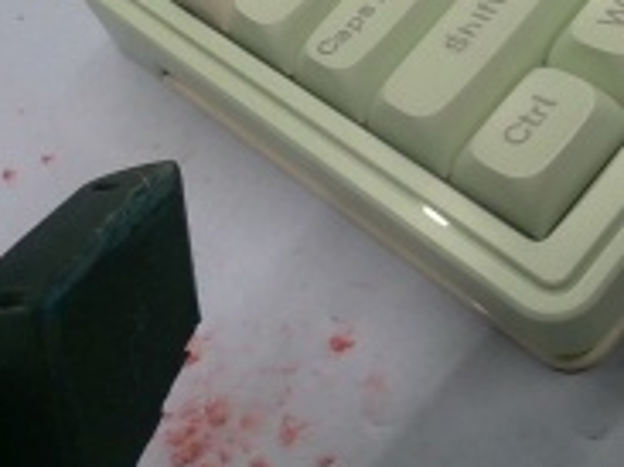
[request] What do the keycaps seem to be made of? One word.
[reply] Plastic
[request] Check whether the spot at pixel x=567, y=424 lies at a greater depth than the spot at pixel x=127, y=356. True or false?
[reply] True
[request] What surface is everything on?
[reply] It is a white surface with scattered red marks.
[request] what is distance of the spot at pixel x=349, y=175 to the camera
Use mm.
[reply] Approximately 122 mm
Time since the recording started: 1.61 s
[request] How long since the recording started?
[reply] It has been 1.61 s since the recording started.
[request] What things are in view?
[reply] A pale green keyboard, a dark block-like part at the left edge, and some red marks on a white surface.
